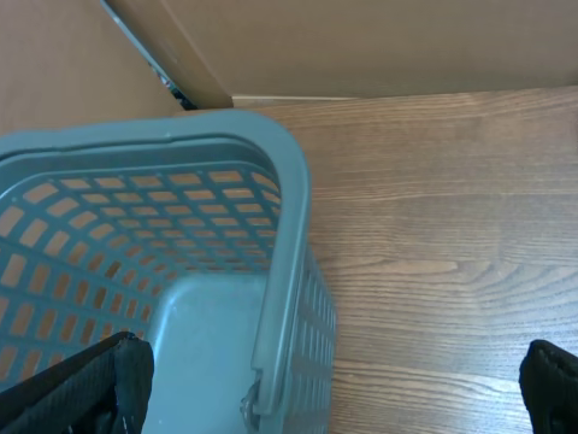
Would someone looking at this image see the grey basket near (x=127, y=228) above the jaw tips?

yes

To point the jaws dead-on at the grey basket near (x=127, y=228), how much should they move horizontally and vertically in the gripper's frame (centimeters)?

left 20.4 centimeters, down 10.7 centimeters

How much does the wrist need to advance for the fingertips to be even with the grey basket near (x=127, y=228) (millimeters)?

271 millimeters

